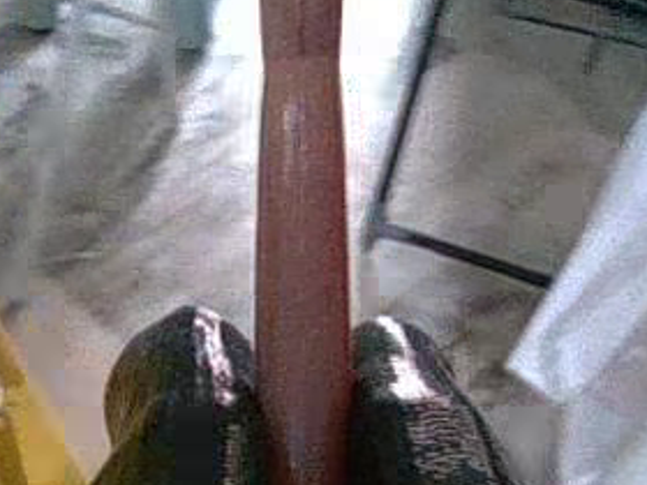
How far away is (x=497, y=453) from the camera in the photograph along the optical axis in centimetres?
7.3

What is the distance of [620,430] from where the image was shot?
548 mm

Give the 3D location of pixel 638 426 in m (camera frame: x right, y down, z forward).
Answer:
(0.173, 0.103, 0.532)

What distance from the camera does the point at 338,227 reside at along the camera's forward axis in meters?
0.088

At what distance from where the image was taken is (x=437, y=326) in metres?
1.093

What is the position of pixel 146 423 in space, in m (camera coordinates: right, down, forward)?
(-0.014, 0.015, 0.073)

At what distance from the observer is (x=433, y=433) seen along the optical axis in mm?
73

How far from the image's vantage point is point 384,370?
83 mm

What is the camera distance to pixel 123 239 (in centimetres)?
113.6

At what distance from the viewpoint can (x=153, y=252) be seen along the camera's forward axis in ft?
3.683

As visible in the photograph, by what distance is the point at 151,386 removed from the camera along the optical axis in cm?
8.0

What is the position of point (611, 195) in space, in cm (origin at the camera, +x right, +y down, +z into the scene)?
(17.1, -2.7, 58.9)
